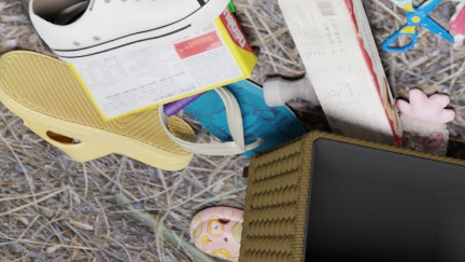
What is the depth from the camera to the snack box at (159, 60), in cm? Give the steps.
Edge pixels: (85, 89), (246, 37)
Physical size across the view ≈ 19.2 cm
Size in the image = √((246 - 85)² + (89 - 37)²) = 169 px
Focal length ≈ 990 px
Depth = focal length × physical size / size in the image = 990 × 19.2 / 169 = 112.5 cm
